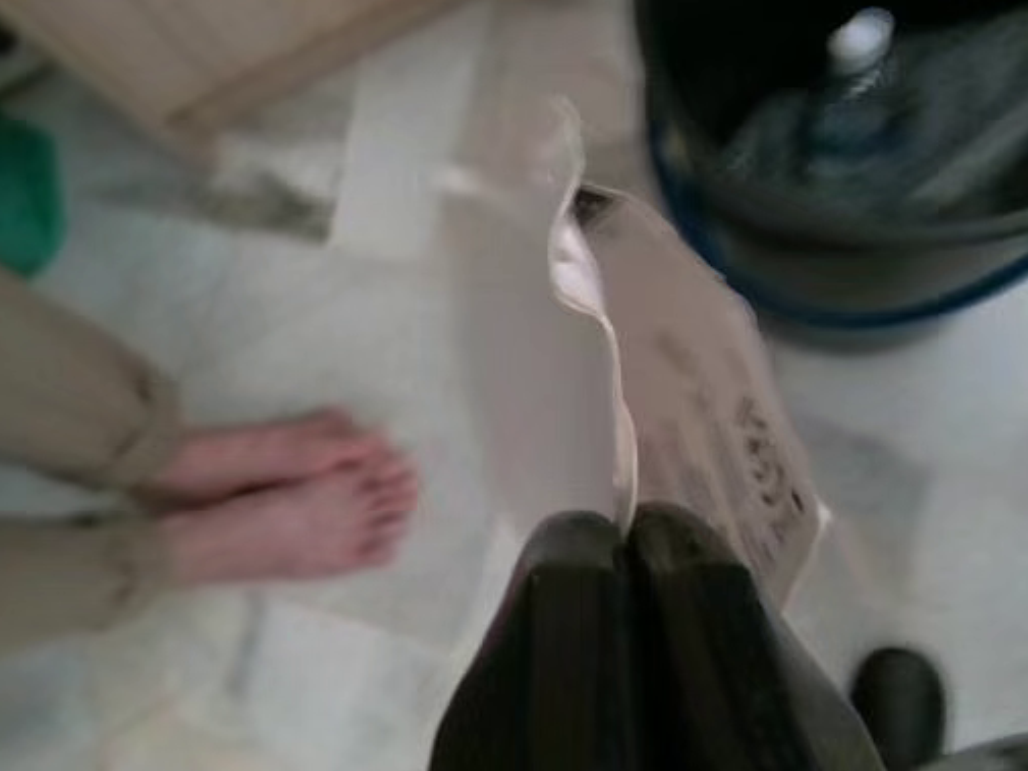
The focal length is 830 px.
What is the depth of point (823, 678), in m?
0.066
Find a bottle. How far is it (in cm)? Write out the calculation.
Pixel: (853, 123)
Opposite edges: (815, 95), (903, 101)
Size in the image = sqrt((903 - 815)**2 + (101 - 95)**2) = 88 px
Actual size ~ 6.6 cm
Depth = focal length * actual size / size in the image = 830 * 6.6 / 88 = 62.2 cm
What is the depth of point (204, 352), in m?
0.860
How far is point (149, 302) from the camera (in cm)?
88.7
